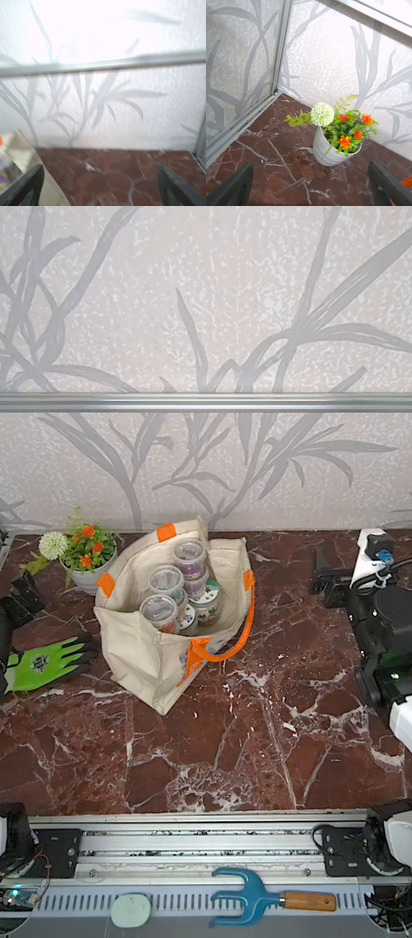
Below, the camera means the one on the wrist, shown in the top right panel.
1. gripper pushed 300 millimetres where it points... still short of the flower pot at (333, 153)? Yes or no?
no
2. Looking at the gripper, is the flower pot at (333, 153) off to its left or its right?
Measured against the claw, the flower pot at (333, 153) lies right.
